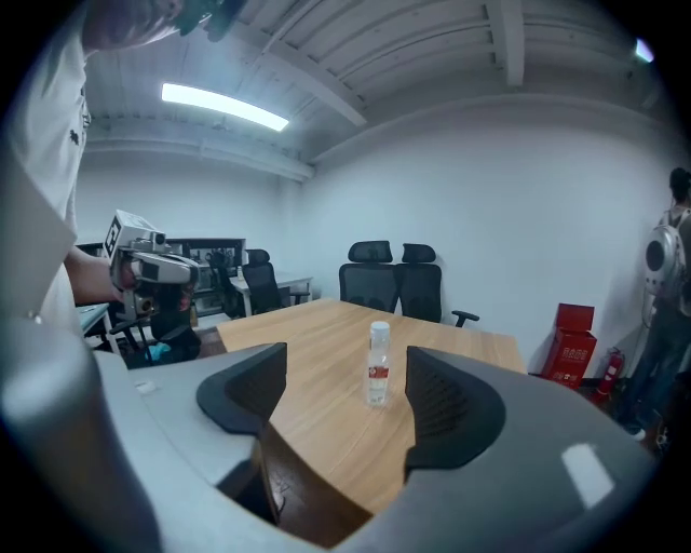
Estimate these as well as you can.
Operator: Could you check if point 325,260 is closer to the camera than 48 in? Yes or no?
Robot: no
Operator: For this image, determine the depth of point 215,157. [inches] Just the number.
Robot: 45.5
Operator: I'd like the distance from the camera to point 449,193. [inches] Just the number.
Robot: 40.3
Operator: Please tell me the depth of point 418,166 as seen from the camera. [inches] Just the number.
Robot: 43.7
Operator: the depth at point 274,257, in inches? Just the number.
Robot: 87.0
Operator: Depth to point 351,275, please. [inches] Just the number.
Robot: 45.1
Operator: distance from camera to point 471,197, in inches? Just the number.
Robot: 36.8
